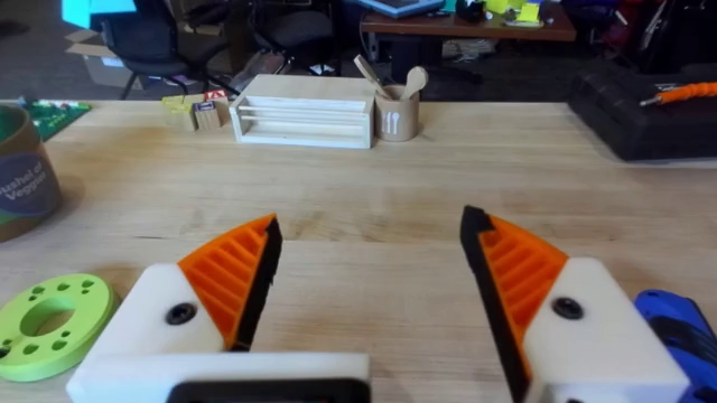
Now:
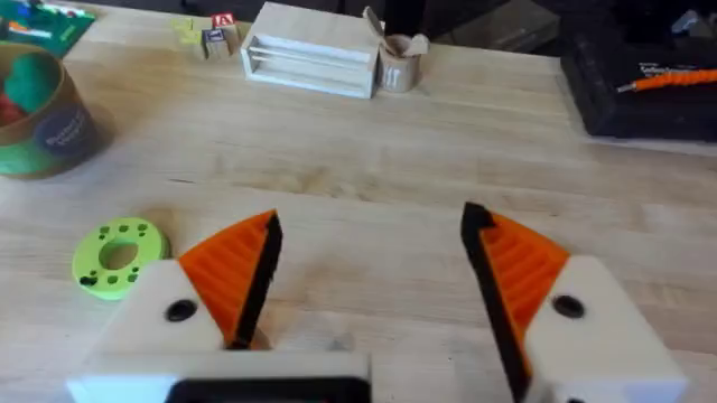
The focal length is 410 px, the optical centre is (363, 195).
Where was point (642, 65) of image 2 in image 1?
[659, 86]
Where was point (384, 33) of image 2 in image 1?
[380, 82]
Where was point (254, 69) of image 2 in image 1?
[245, 132]
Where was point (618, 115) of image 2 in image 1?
[652, 129]
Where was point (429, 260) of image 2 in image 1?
[464, 301]
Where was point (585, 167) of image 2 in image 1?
[631, 189]
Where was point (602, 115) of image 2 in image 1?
[632, 131]
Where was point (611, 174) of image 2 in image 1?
[664, 193]
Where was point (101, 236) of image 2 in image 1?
[32, 297]
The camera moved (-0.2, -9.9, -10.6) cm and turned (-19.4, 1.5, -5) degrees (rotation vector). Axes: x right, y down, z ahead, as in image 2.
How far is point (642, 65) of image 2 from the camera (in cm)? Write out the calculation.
Match in image 1: (659, 86)
Lens distortion: small
Corrected for the turn = (659, 86) rotated by (19.4, -1.5, 5) degrees = (702, -48)
Disparity in y = -48 - 65 = -113 px
Pixels from centre = -48 - 195 = -243 px
Depth = (focal length * move down - pixels from centre * move ahead) / disparity = (410 * (-9.9) - (-243) * (-10.6)) / (-113) = (-4059 - 2575.8) / (-113) = -6634.8 / (-113) = 58.7 cm
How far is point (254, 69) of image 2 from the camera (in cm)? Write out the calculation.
Match in image 1: (245, 132)
Lens distortion: small
Corrected for the turn = (245, 132) rotated by (19.4, -1.5, 5) degrees = (231, -38)
Disparity in y = -38 - 69 = -107 px
Pixels from centre = -38 - 195 = -233 px
Depth = (focal length * move down - pixels from centre * move ahead) / disparity = (410 * (-9.9) - (-233) * (-10.6)) / (-107) = (-4059 - 2469.8) / (-107) = -6528.8 / (-107) = 61.0 cm
